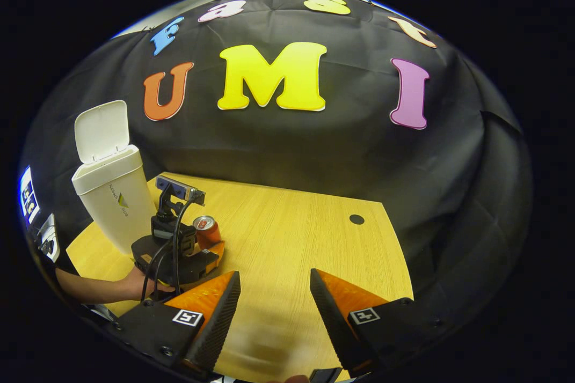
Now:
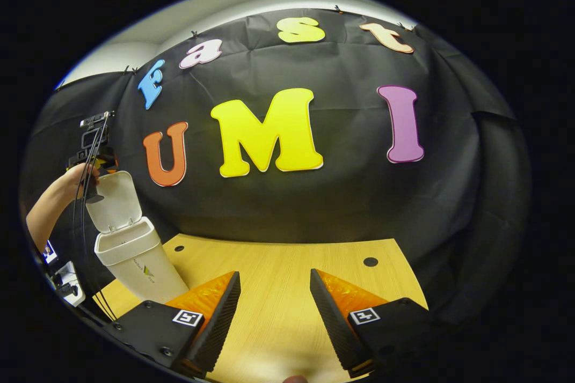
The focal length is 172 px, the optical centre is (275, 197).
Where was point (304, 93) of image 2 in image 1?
[318, 47]
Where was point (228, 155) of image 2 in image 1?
[230, 90]
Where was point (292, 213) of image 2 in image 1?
[283, 155]
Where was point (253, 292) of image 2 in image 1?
[230, 235]
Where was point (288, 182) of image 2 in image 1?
[285, 121]
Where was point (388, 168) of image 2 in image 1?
[389, 127]
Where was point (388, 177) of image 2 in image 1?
[387, 136]
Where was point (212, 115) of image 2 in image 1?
[221, 55]
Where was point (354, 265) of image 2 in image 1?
[340, 219]
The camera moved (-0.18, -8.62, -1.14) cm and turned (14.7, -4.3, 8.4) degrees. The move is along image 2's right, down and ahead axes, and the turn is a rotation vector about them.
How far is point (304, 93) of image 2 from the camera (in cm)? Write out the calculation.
In image 1: (318, 47)
Lens distortion: too large to triangulate
Depth by eye ≈ 44.3 cm
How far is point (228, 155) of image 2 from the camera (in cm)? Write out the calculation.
In image 1: (230, 90)
Lens distortion: too large to triangulate
Depth by eye ≈ 56.9 cm
